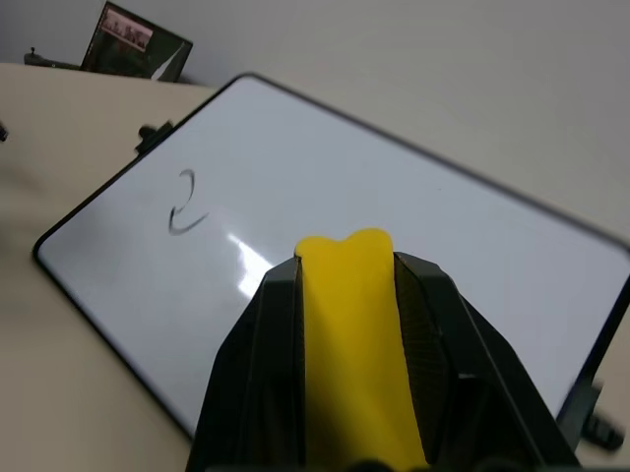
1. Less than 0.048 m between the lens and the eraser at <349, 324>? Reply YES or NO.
NO
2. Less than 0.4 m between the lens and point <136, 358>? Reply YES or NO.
YES
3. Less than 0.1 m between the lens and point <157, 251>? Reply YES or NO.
NO
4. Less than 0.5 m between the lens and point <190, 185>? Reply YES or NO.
YES
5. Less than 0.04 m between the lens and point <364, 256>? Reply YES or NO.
NO
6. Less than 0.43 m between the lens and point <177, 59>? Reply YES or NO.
NO
